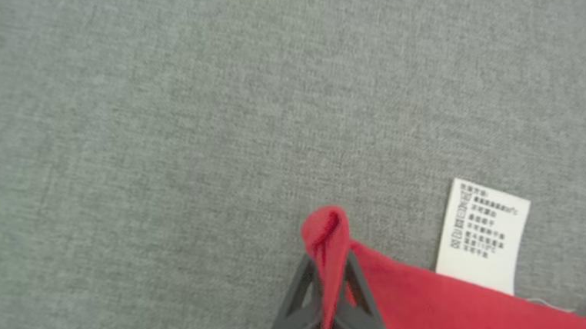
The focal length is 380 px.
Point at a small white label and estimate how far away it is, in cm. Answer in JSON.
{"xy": [487, 213], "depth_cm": 11.1}
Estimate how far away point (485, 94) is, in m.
0.12
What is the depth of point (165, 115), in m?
0.11
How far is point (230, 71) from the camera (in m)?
0.11
